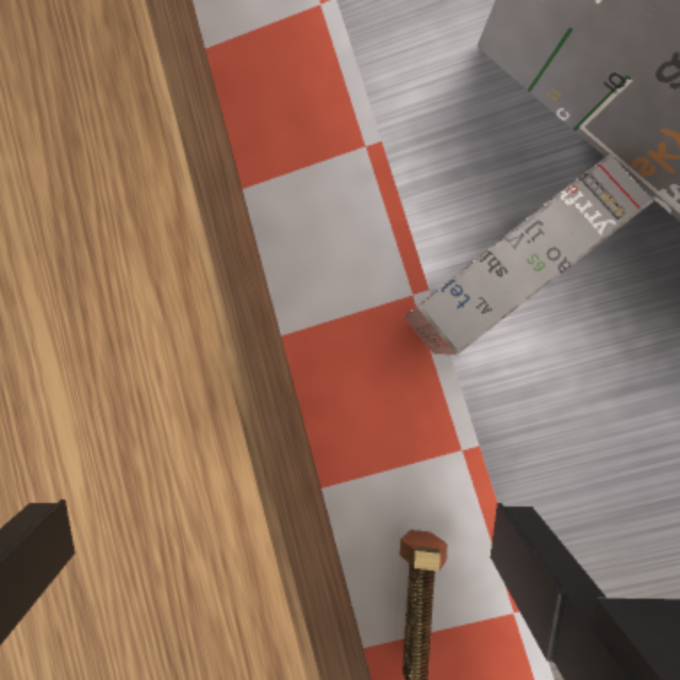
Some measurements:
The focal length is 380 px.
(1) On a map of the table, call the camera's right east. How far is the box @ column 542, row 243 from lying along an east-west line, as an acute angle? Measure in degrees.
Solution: Around 39°.
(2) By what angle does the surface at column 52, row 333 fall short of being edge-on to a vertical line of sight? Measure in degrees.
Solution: Around 90°.
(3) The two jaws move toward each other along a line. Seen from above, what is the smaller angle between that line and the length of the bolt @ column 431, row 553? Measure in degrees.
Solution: Around 86°.
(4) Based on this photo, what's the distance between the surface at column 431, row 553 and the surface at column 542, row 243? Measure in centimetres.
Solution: Around 9.2 centimetres.
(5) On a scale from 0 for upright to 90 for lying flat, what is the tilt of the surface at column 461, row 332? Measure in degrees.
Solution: Around 90°.
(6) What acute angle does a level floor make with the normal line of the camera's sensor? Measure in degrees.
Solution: Around 87°.
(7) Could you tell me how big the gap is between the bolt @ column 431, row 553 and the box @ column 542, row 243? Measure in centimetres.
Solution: Around 5.8 centimetres.
